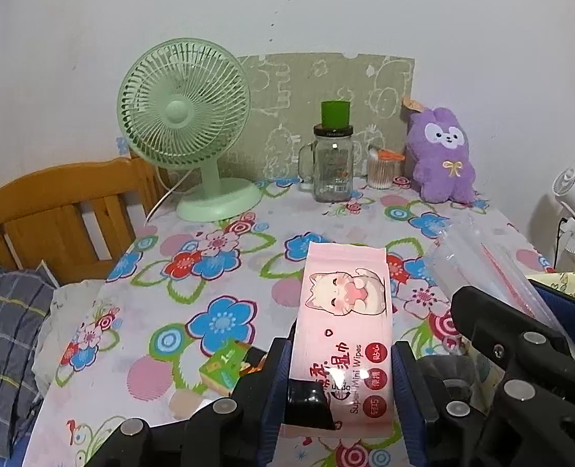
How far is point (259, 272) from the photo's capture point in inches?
16.89

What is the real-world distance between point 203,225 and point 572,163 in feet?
3.31

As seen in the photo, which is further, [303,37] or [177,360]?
[303,37]

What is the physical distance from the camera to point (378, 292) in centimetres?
13.1

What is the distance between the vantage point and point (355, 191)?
63.9 cm

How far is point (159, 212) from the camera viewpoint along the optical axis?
63.2 cm

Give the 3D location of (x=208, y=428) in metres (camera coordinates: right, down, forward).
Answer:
(-0.021, 0.046, 0.065)

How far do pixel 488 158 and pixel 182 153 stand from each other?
0.70 m

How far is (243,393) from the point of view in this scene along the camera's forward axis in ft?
0.27

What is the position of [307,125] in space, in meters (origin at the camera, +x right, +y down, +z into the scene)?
(0.037, -0.237, 0.667)

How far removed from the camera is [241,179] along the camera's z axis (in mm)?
685

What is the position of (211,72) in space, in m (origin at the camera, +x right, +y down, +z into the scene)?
(-0.117, -0.236, 0.413)

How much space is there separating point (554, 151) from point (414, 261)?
66.5cm

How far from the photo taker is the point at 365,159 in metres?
0.70

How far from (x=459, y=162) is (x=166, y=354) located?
1.976ft

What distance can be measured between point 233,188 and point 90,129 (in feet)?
1.40

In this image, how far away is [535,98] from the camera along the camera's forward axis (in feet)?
1.88

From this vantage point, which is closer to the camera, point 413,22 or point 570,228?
point 413,22

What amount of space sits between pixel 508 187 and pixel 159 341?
874 mm

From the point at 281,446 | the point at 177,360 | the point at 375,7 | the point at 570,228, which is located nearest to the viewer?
the point at 281,446

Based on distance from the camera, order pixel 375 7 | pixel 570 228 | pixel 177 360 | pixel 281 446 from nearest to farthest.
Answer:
1. pixel 281 446
2. pixel 177 360
3. pixel 375 7
4. pixel 570 228

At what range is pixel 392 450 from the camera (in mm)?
202
